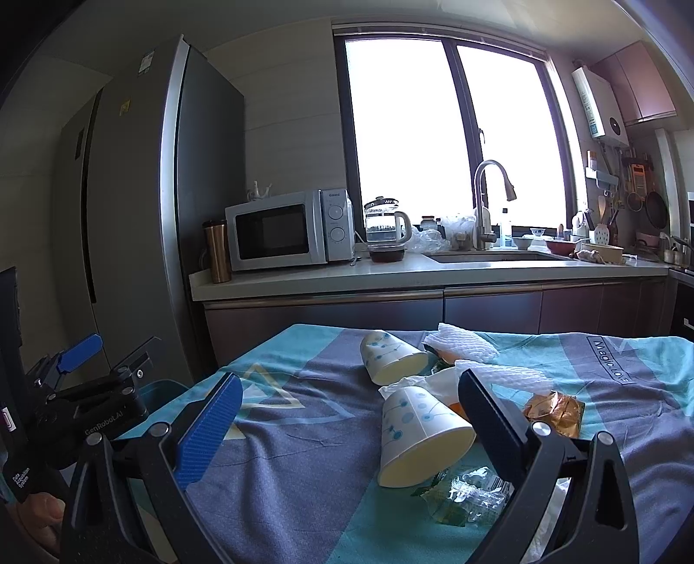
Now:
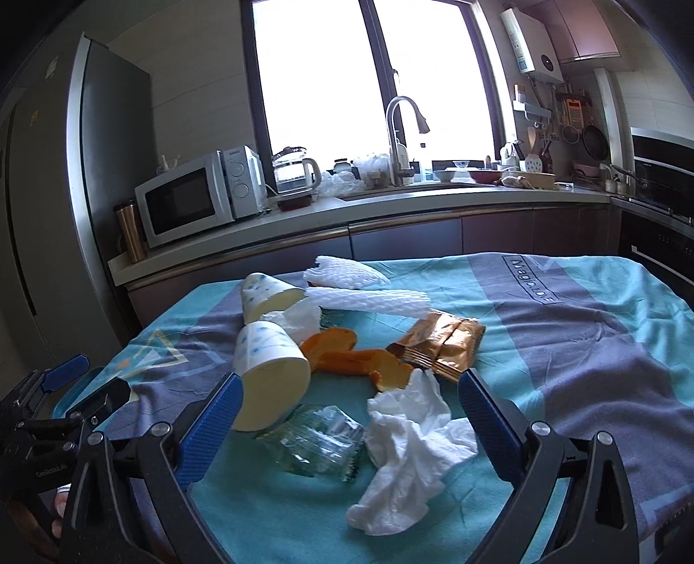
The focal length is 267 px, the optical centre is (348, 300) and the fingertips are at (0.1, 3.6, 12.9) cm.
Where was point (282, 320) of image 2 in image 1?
[426, 386]
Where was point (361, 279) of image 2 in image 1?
[484, 353]
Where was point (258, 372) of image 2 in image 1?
[436, 439]
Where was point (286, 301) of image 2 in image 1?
[414, 364]
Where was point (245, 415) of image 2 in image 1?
[395, 474]
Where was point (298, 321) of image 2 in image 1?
[441, 388]
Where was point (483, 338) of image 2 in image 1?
[583, 413]
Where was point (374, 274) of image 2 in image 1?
[492, 348]
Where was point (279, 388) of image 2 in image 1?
[443, 451]
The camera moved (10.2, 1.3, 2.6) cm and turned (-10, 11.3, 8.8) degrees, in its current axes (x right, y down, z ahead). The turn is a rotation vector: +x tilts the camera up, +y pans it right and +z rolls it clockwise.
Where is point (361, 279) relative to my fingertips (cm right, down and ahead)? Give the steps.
Same point in image 1: (484, 353)
Lens distortion: too large to triangulate
Estimated depth: about 31.5 cm
Right of the camera = (x - centre x) * depth / focal length = (361 - 348) * 31.5 / 267 = 1.5 cm
Down from the camera = (y - centre y) * depth / focal length = (279 - 300) * 31.5 / 267 = -2.5 cm
From the fingertips = (right, down, depth) - fingertips = (1.5, -2.5, 31.5) - (0.1, 3.6, 12.9) = (1.4, -6.1, 18.6) cm
Is that point where the fingertips would close? no
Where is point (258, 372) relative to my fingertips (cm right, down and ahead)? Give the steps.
Same point in image 1: (436, 439)
Lens distortion: too large to triangulate
Estimated depth: about 16.7 cm
Right of the camera: about -6.0 cm
Down from the camera: about 4.8 cm
From the fingertips = (right, down, depth) - fingertips = (-6.0, 4.8, 16.7) - (0.1, 3.6, 12.9) = (-6.1, 1.2, 3.8) cm
Is that point where the fingertips would close? no
